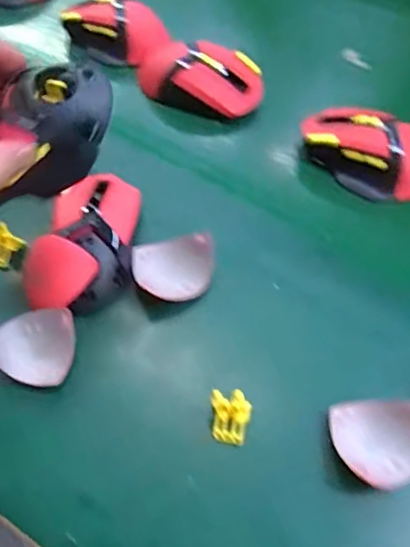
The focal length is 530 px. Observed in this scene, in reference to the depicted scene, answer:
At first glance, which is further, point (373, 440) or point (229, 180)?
point (229, 180)

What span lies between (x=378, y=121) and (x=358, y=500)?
30.1cm

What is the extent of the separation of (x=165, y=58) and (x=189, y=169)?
0.122 meters

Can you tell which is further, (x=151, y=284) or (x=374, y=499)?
(x=151, y=284)

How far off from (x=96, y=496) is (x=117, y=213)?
0.209m

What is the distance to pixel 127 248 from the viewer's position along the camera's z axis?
1.320 feet

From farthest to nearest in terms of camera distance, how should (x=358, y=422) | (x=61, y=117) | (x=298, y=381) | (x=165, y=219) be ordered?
(x=165, y=219) > (x=298, y=381) > (x=358, y=422) > (x=61, y=117)

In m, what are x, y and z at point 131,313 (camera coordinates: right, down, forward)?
(-0.055, 0.030, 0.396)

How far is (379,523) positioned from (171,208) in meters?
0.283

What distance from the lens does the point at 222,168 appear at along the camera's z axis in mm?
487

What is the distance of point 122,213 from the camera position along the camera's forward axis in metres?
0.418

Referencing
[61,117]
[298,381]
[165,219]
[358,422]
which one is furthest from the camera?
[165,219]

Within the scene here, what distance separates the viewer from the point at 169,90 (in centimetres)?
52.0

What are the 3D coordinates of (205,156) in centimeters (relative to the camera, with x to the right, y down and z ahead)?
(-0.1, -10.5, 49.9)

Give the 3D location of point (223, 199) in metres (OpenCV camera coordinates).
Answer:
(0.015, -0.062, 0.465)

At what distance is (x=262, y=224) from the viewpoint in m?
0.443

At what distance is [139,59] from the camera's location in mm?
558

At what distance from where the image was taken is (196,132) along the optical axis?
514 millimetres

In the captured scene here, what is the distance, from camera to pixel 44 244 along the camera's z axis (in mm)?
385

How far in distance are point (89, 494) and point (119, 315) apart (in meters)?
0.129

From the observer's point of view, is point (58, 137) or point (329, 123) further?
point (329, 123)

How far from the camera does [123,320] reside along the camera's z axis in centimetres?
39.4

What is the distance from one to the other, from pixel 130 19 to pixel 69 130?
0.291 m
